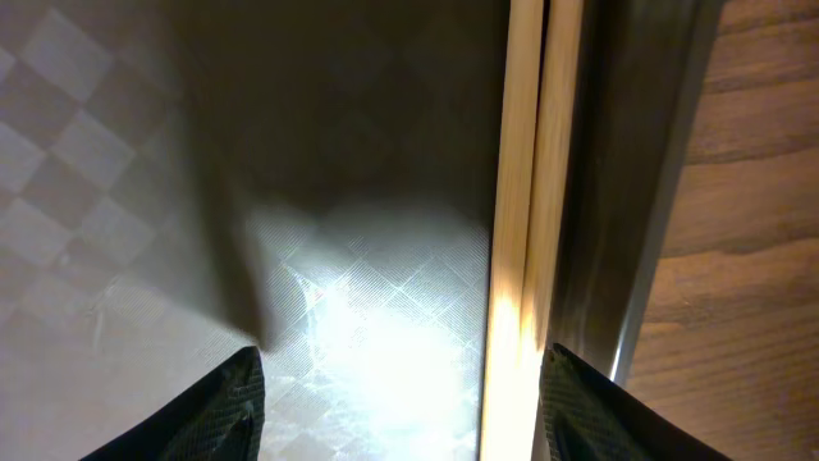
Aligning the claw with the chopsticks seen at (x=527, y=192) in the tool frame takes 2.7 centimetres right and 4.0 centimetres up.
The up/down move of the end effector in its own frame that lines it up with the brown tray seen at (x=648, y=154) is 4.9 centimetres up.
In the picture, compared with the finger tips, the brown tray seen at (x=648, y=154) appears higher.
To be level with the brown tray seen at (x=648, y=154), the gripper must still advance 1.4 centimetres.
